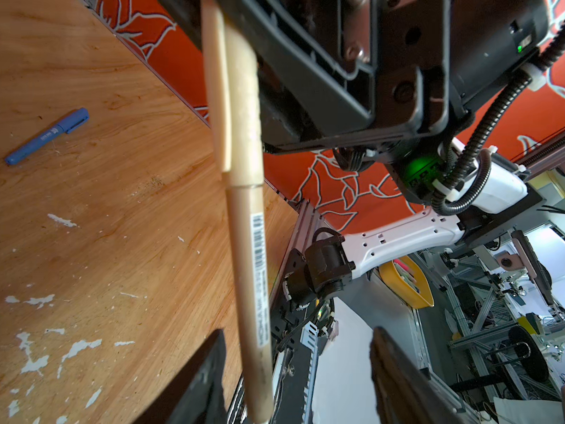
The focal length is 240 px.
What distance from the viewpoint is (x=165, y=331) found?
0.31 meters

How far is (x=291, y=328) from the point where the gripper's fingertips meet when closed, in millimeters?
365

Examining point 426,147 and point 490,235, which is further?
point 490,235

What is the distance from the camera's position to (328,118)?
9.0 centimetres

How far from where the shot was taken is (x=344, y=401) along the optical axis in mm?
429

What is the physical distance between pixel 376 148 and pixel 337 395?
0.44 meters

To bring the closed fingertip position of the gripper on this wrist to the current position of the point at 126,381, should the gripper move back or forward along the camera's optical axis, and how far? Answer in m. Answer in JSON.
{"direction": "forward", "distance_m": 0.172}

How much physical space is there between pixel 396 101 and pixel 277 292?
423 millimetres

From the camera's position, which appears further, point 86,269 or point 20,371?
point 86,269

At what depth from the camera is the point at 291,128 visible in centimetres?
10.6

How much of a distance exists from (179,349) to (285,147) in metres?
0.30

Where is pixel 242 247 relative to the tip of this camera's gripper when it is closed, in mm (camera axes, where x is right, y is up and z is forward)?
(-17, 38, -23)

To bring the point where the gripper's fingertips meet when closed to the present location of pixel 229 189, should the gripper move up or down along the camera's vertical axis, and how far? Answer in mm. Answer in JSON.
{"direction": "up", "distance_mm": 54}

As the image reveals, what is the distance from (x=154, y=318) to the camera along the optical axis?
0.32 meters

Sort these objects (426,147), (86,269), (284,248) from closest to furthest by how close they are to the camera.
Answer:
(426,147)
(86,269)
(284,248)

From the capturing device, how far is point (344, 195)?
27.58 inches

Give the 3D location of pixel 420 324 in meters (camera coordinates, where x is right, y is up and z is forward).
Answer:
(0.482, -0.364, 0.806)

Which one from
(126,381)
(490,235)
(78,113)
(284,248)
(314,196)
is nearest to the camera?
(126,381)

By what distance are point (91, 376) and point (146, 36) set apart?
2.307 ft

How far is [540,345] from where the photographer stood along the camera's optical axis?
2.06m

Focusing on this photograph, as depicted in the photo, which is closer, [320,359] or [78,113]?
[78,113]

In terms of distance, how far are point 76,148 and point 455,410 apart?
39.74 inches

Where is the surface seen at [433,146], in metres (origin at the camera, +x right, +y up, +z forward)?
(0.125, 0.051, 0.187)

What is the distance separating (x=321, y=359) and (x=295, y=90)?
1.554ft

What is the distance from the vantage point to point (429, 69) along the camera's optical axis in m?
0.09

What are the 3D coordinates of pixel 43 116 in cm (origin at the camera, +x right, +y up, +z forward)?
(-34.0, 12.8, 35.9)

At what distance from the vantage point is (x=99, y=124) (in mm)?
410
